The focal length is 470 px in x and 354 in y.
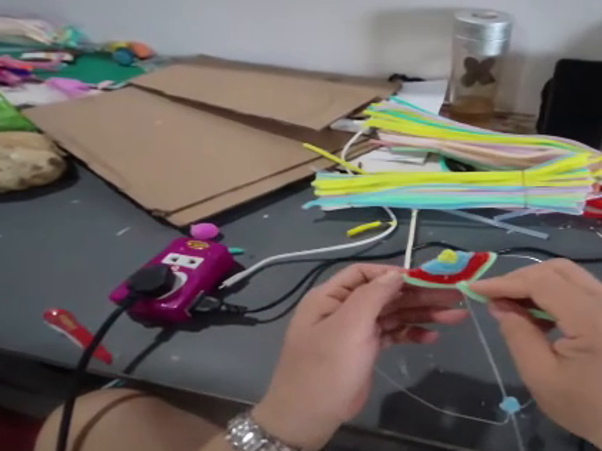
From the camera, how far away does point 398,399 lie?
33.9 cm

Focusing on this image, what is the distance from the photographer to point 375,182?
0.515m

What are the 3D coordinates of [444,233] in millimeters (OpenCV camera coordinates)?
(150, 9, 480)

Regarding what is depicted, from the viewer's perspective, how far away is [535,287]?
199 millimetres

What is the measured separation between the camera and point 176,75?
786 millimetres

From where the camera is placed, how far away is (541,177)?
458mm

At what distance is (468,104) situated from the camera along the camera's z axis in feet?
2.045

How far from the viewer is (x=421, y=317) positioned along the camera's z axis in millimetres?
296

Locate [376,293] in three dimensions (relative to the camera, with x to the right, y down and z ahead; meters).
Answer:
(0.043, 0.052, 0.266)

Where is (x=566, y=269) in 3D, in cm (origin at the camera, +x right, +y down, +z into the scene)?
(12.8, 2.7, 20.4)

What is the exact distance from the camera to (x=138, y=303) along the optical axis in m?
0.434

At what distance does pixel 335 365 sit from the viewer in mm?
242
